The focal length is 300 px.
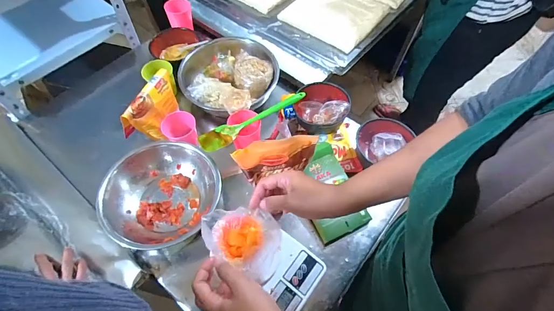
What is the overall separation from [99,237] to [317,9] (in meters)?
0.825

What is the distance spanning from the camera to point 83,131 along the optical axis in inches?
31.64

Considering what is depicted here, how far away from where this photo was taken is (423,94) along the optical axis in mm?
1163

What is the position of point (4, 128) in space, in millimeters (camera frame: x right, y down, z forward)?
(-724, -71, 800)

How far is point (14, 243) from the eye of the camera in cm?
57.4

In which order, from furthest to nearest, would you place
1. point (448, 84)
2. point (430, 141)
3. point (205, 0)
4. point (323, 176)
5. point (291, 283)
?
point (448, 84) → point (205, 0) → point (323, 176) → point (291, 283) → point (430, 141)

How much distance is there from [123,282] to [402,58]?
1.703 m

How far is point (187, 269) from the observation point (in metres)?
0.636

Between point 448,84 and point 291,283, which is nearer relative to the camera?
point 291,283

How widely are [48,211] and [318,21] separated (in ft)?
2.724

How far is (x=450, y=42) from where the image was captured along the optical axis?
3.141ft

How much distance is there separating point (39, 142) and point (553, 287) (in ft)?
3.241

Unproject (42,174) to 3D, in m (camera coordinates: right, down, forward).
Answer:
(-0.575, 0.047, 0.739)

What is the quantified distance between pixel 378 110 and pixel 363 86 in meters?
0.181

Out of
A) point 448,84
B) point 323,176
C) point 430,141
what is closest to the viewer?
point 430,141

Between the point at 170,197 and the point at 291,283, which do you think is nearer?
the point at 291,283

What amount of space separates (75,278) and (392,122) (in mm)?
728

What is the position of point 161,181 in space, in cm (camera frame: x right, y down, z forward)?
(-27.0, 6.0, 70.7)

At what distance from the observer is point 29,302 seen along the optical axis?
0.693 feet

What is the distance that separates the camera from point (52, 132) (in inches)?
31.58

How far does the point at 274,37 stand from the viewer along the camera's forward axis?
888 mm

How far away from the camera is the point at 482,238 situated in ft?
0.638

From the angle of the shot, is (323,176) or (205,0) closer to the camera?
(323,176)
